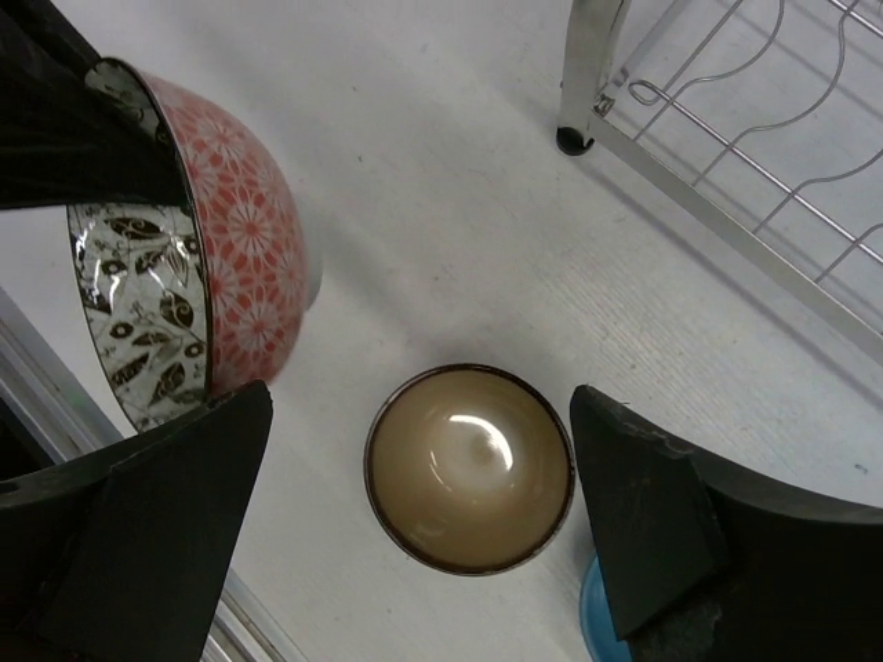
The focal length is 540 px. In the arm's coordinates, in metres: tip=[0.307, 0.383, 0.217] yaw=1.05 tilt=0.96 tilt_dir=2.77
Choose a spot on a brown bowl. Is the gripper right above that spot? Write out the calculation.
Brown bowl: at (471, 479)
Where the gripper would land: (485, 384)
Gap right in the picture: about -0.014 m
Gap up in the picture: about -0.060 m
Picture right, in the arm's axes = (cos(yaw), sin(yaw)) = (cos(1.05), sin(1.05)) = (0.498, 0.867)
Picture up, in the arm's axes = (-sin(yaw), cos(yaw)) = (-0.867, 0.498)
Move = gap right * picture right + gap up * picture up = -0.014 * (0.498, 0.867) + (-0.060) * (-0.867, 0.498) = (0.045, -0.042) m
Target = tip + move = (0.307, 0.383) + (0.045, -0.042) = (0.352, 0.341) m
Distance to move = sqrt(0.045^2 + (-0.042)^2) = 0.062 m
Lined up (within 0.02 m)? 0.062 >= 0.02, so no
